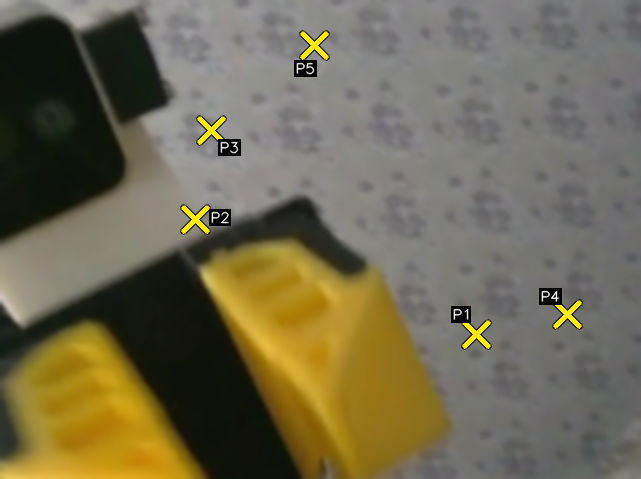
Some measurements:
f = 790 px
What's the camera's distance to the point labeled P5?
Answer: ~72.8 centimeters
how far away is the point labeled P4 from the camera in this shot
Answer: ~80.0 centimeters
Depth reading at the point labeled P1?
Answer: ~79.0 centimeters
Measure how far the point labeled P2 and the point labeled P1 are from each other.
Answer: ~63.3 centimeters
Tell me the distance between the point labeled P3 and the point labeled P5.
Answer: ~12.3 centimeters
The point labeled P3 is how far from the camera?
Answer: ~72.6 centimeters
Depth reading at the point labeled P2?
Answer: ~19.3 centimeters
